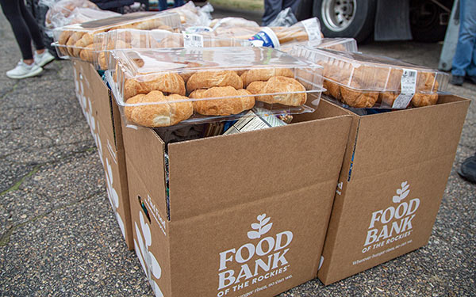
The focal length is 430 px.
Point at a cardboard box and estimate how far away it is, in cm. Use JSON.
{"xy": [391, 185], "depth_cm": 87.4}
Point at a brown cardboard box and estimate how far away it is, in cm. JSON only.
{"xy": [106, 140], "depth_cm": 97.3}
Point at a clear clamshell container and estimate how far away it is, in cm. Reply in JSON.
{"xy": [210, 85], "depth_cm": 74.6}
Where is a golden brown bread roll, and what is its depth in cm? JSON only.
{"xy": [159, 110], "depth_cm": 67.7}
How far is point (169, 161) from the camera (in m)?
0.642
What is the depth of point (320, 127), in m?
0.748
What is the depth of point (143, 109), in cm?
67.9
